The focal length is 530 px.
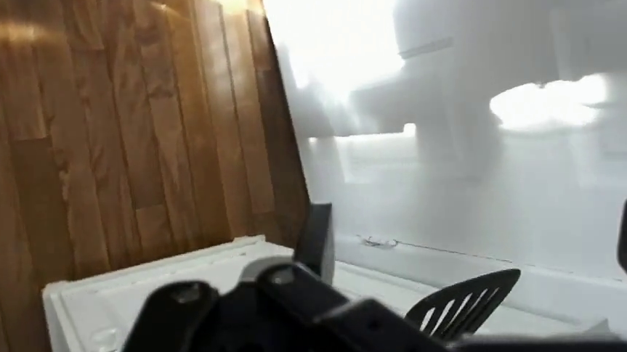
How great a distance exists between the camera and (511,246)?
2.384 ft

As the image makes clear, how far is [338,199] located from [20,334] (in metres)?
0.603

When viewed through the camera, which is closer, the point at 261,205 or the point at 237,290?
the point at 237,290

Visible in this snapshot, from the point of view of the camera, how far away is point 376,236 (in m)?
1.017

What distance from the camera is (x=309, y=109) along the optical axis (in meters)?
1.116

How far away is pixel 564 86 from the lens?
0.592 m

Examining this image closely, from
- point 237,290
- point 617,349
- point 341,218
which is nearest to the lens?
point 617,349

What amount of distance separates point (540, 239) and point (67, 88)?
84.0 centimetres

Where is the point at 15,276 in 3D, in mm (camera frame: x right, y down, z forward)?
(-502, 169, 981)

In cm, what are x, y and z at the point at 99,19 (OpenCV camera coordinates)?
(-39.0, -29.1, 102.8)

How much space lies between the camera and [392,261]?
97.4 centimetres

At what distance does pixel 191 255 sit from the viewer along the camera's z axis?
1.046 meters

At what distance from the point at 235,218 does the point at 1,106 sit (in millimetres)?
454

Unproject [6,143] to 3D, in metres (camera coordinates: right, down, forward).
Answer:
(-0.513, -0.057, 0.969)

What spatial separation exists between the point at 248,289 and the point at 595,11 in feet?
1.853

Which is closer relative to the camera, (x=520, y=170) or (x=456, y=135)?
(x=520, y=170)

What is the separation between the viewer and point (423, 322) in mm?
304

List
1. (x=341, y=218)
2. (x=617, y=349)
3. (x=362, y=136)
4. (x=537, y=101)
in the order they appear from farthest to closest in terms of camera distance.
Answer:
(x=341, y=218)
(x=362, y=136)
(x=537, y=101)
(x=617, y=349)

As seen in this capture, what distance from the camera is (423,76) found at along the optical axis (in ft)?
2.599

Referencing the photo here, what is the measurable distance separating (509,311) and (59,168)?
81.6 cm

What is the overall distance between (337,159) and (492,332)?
2.030 ft

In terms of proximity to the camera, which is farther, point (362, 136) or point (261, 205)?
point (261, 205)

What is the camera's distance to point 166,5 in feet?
3.545
